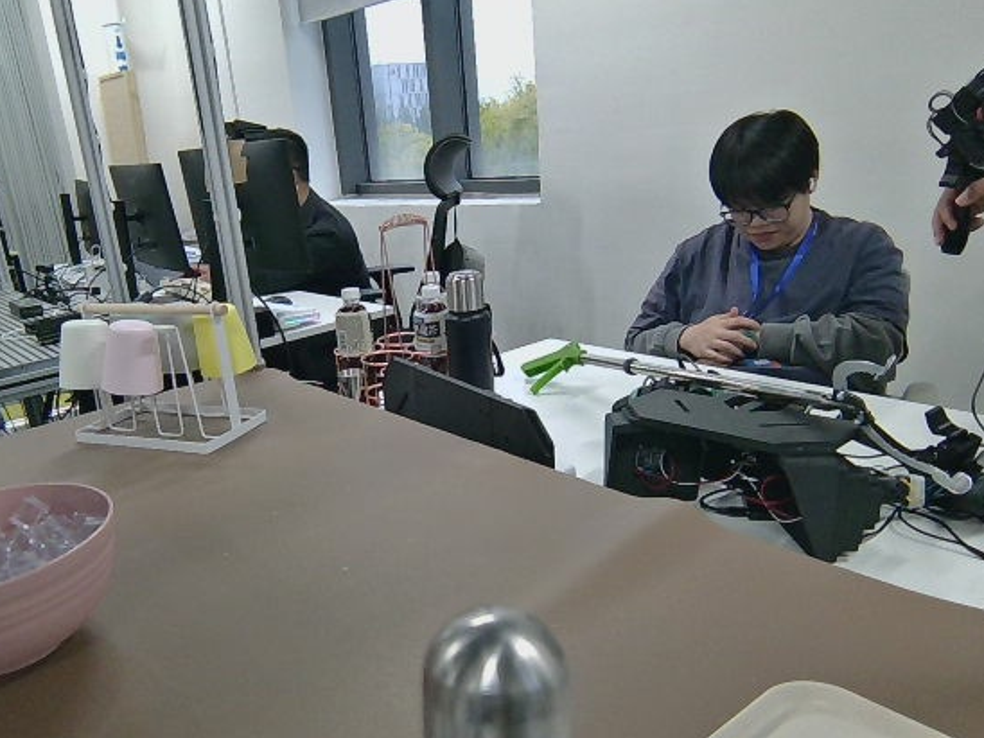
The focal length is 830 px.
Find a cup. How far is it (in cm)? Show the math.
Pixel: (131, 370)
Edge pixels: (131, 320), (131, 395)
Size in the image = 395 - 320 = 75 px
Actual size ~ 9.5 cm
Depth = focal length * actual size / size in the image = 830 * 9.5 / 75 = 105.1 cm
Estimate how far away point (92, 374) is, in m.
1.072
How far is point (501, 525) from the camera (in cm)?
77.8
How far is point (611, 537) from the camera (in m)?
0.735
